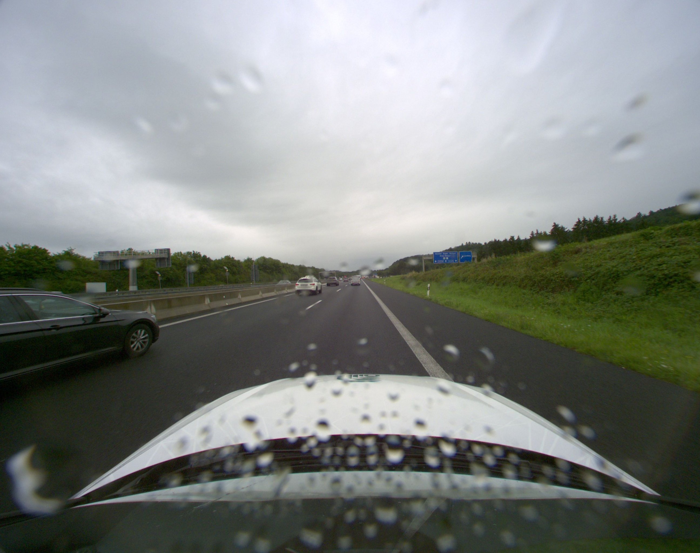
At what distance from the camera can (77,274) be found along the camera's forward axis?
57990mm

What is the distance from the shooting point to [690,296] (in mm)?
6728

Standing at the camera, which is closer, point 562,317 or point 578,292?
point 562,317

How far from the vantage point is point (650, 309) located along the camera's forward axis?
7115 mm

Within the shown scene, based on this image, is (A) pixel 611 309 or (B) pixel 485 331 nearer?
(B) pixel 485 331

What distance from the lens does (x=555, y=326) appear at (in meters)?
7.34

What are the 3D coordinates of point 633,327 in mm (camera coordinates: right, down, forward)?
(7240, 1334, 6794)

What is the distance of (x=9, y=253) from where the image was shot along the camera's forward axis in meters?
50.0

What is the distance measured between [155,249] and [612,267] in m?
62.5

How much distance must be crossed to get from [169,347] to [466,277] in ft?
71.4

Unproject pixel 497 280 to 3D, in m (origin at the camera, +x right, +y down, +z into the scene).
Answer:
(9.34, 0.36, 17.18)

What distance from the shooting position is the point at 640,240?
407 inches

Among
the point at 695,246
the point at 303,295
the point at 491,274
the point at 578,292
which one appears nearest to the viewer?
the point at 695,246

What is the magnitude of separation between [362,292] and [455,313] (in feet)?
52.1

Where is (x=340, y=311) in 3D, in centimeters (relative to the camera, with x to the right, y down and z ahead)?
(-64, 164, 1196)

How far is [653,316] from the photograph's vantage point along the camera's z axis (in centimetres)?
682

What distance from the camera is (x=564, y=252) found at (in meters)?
14.3

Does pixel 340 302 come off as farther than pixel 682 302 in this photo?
Yes

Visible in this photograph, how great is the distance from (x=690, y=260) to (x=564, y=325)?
14.0 feet

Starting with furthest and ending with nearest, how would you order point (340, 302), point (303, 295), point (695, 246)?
point (303, 295)
point (340, 302)
point (695, 246)

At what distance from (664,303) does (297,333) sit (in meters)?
10.0

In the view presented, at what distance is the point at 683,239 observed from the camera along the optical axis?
888 cm

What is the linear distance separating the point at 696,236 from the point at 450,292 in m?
13.3
